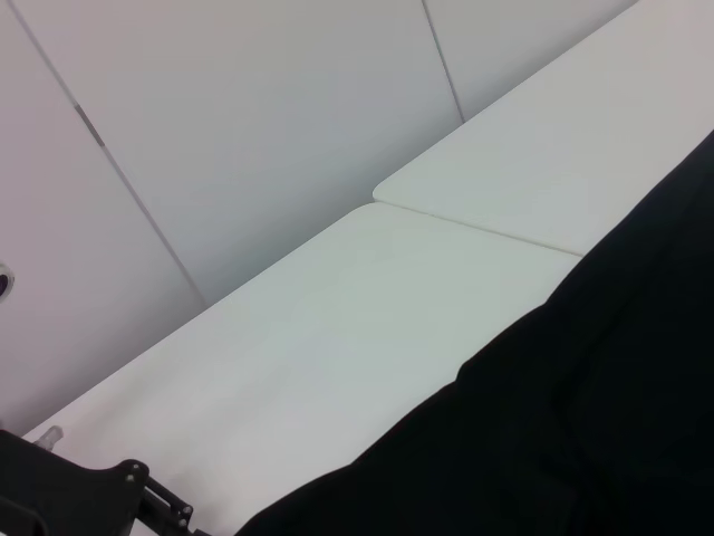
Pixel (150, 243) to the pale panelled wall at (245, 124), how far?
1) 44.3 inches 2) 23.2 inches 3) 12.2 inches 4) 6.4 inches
4
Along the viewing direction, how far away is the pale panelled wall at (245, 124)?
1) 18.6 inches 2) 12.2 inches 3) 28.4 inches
3
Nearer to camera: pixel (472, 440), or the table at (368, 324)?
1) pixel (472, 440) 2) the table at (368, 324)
1
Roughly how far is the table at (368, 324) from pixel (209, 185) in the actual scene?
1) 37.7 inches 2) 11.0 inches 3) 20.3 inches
2
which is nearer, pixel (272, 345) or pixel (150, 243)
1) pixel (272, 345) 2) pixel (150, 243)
1
